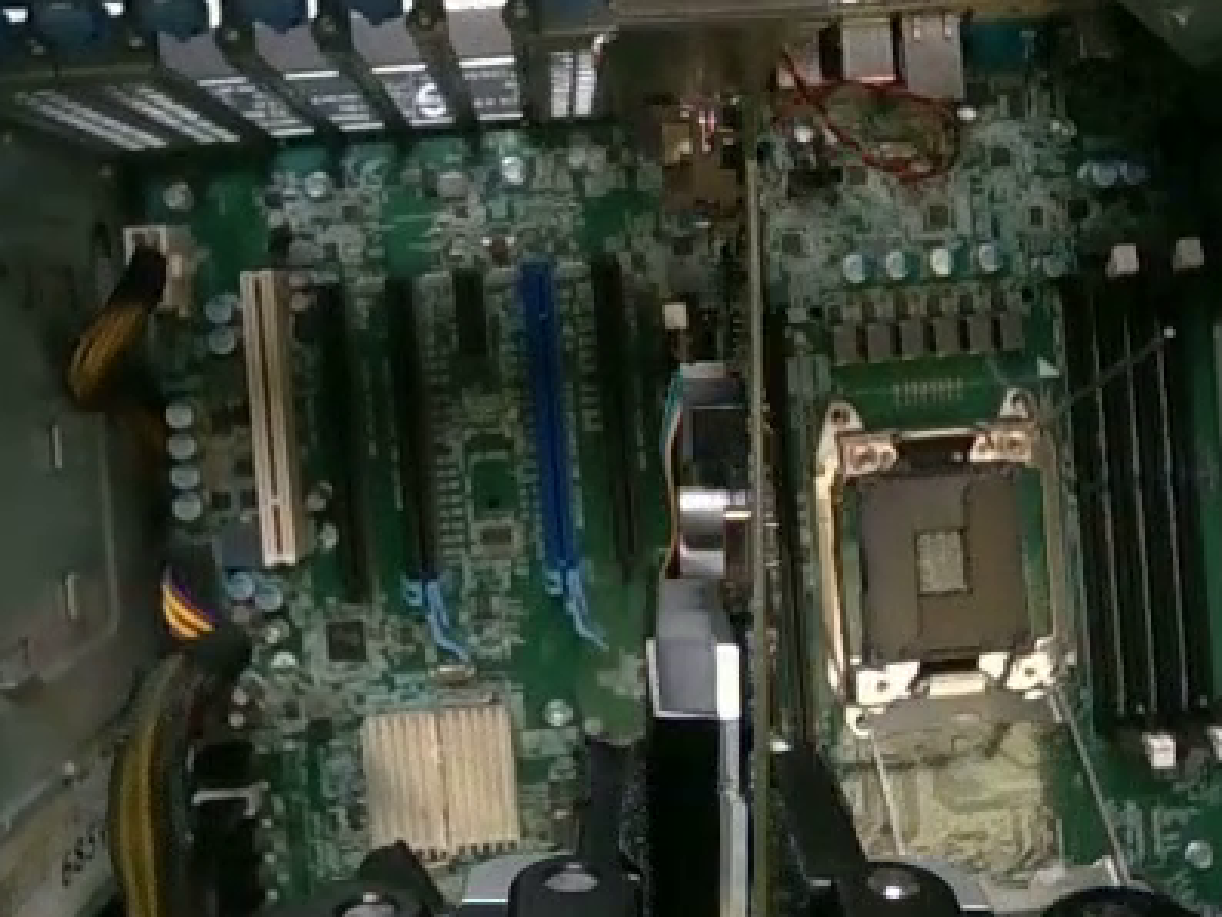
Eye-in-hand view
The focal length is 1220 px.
Input: Please check if the gold heatsink's width goes beyond 0.03 meters.
1. No
2. Yes
Output: 2.
Input: how far away is the gold heatsink from the camera in this shot
1. 0.182 meters
2. 0.256 meters
3. 0.360 meters
4. 0.507 meters
Output: 3.
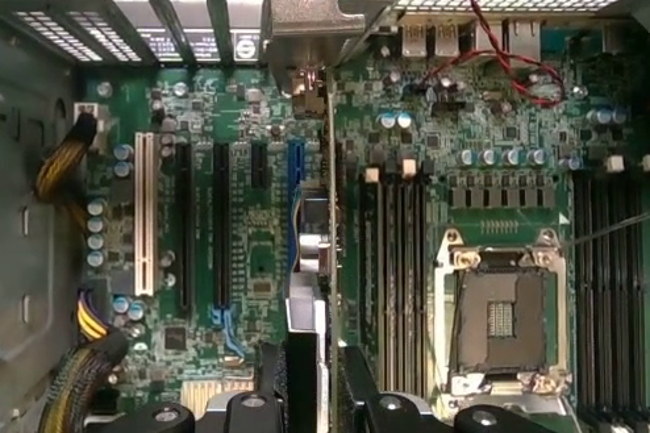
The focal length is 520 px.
Input: Please check if the empty CPU socket's width goes beyond 0.12 meters.
1. No
2. Yes
Output: 1.
Input: how far away is the empty CPU socket from the camera in this shot
1. 0.190 meters
2. 0.676 meters
3. 0.291 meters
4. 0.443 meters
Output: 3.
